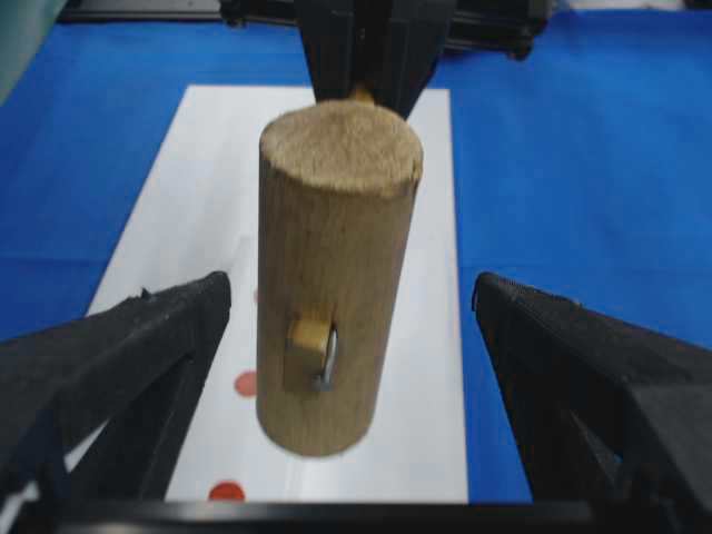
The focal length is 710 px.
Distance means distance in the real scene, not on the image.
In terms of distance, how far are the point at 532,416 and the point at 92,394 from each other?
3.12 inches

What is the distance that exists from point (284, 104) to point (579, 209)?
254mm

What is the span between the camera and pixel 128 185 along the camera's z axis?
0.523 meters

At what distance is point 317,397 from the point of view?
206 millimetres

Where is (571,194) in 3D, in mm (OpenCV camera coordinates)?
(161, -49, 503)

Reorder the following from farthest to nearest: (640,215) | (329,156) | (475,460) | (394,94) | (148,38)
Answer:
(148,38), (640,215), (475,460), (394,94), (329,156)

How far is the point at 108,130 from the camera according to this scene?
0.575 metres

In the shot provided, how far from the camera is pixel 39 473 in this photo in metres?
0.090

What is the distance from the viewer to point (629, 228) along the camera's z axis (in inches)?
18.74

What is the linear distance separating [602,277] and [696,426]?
1.230 ft

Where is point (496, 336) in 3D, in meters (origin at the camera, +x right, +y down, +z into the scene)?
(0.032, 0.015, 0.148)

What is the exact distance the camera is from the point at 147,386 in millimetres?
126

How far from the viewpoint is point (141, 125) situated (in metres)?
0.579

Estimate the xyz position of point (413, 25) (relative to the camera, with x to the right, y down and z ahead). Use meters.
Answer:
(0.026, -0.089, 0.264)

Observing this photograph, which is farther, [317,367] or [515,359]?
[317,367]

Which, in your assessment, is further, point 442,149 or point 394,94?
point 442,149

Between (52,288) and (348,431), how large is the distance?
294 millimetres

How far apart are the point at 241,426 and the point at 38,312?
0.562 ft

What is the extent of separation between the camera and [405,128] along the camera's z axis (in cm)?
17.9

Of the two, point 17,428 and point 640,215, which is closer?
point 17,428

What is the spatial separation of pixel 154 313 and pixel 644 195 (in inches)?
17.74

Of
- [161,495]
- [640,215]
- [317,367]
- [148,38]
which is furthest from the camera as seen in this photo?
[148,38]

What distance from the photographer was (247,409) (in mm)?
350
